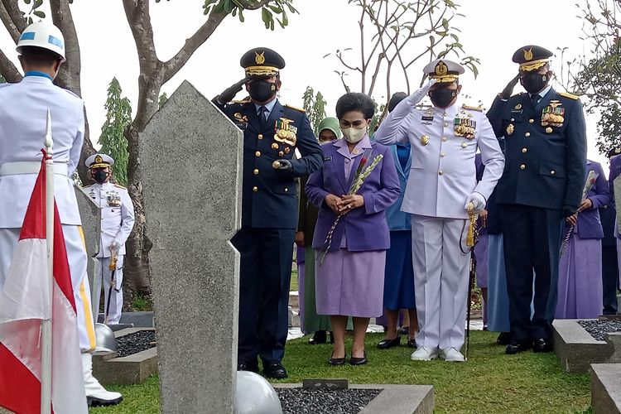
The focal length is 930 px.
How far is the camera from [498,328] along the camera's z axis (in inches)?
318

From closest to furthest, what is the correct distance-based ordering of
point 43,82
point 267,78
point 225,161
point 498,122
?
point 225,161
point 43,82
point 267,78
point 498,122

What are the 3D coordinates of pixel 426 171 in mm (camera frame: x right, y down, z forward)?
(877, -267, 7059)

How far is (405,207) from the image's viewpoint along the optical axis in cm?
714

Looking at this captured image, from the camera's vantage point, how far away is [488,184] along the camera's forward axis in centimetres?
701

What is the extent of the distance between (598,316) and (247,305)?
3.77 m

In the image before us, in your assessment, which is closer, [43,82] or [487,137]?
[43,82]

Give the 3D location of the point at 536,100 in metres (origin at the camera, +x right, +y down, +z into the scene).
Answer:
(1.75, -0.83, 7.22)

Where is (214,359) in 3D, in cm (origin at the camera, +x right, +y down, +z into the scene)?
(-39, 62, 375)

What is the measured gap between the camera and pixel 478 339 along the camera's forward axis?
8.42 m

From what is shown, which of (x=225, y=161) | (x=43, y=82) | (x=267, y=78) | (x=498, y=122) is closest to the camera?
(x=225, y=161)

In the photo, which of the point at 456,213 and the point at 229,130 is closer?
the point at 229,130

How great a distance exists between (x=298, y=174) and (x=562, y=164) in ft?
7.38

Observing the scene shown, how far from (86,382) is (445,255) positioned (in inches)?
116

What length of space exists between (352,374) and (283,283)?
757mm

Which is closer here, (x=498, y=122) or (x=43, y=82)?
(x=43, y=82)

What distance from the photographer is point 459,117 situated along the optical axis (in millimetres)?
7055

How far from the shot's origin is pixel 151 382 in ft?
20.6

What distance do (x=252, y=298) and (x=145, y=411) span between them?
4.50 feet

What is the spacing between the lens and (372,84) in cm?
1224

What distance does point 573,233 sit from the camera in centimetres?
928

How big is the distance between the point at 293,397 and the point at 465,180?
2712 millimetres

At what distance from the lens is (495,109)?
24.6 ft
